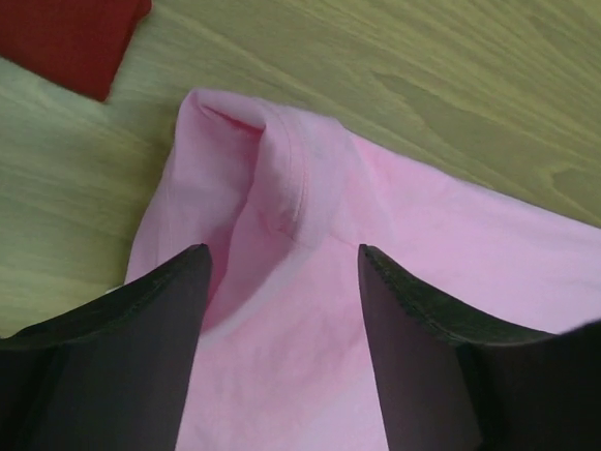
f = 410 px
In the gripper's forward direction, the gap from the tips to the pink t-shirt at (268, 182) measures four centimetres.
